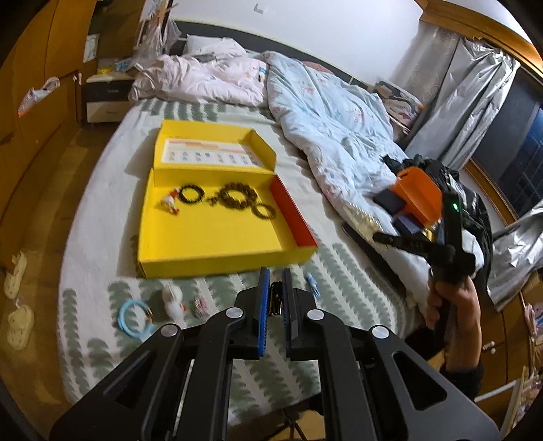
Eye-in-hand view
depth of the surface at [187, 53]
Answer: ~0.917 meters
Between the surface at [404, 259] and the surface at [335, 58], how much farther out is the latter?
Answer: ~1.063 meters
how much further back is the surface at [362, 156] compared to the surface at [347, 177]
Answer: ~0.271 meters
The surface at [396, 180] or the surface at [352, 80]: which one is nearer the camera?
Answer: the surface at [396, 180]
